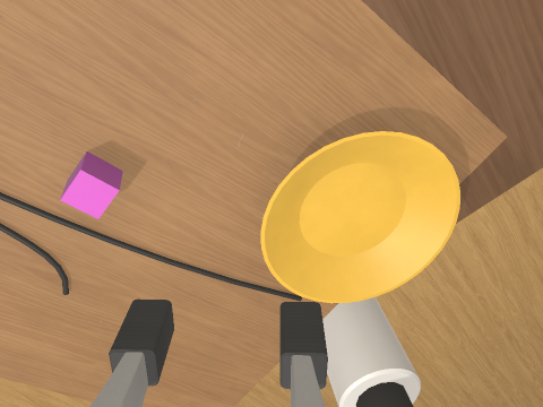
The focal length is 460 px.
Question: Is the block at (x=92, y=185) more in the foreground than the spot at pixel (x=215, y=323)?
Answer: yes

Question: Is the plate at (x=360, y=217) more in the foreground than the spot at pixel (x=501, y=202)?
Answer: yes

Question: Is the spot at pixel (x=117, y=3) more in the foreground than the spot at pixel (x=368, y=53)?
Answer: yes

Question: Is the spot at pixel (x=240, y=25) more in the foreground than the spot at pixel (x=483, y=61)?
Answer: yes

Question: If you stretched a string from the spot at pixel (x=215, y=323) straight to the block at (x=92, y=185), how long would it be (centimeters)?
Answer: That's roughly 18.1 cm.

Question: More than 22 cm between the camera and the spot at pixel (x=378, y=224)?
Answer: yes

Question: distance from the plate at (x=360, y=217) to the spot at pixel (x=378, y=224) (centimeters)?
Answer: Somewhere around 1.9 cm.

